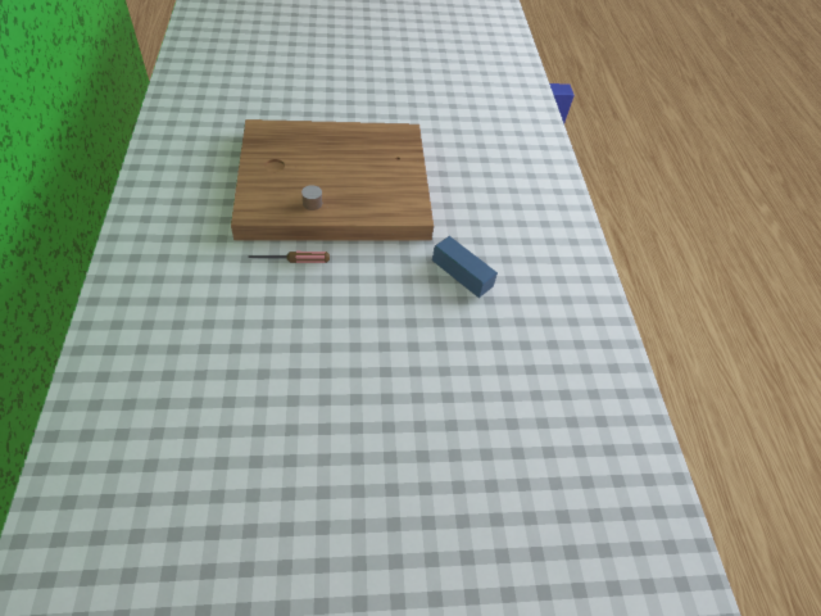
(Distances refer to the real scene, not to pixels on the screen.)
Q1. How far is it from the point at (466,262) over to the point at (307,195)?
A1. 7 in

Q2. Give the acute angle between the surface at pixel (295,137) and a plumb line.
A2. 90°

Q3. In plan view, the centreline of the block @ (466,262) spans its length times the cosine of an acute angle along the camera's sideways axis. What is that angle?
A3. 45°

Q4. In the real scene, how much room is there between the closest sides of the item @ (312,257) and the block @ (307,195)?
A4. 1 in

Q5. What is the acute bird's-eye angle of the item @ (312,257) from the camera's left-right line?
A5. 4°

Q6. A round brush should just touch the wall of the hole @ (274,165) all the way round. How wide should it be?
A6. 1 in

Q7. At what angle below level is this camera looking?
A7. 53°

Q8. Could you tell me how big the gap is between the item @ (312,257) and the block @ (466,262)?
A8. 4 in

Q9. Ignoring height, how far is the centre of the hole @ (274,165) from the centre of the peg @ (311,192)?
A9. 3 in

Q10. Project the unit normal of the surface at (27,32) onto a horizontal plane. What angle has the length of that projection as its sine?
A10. 90°

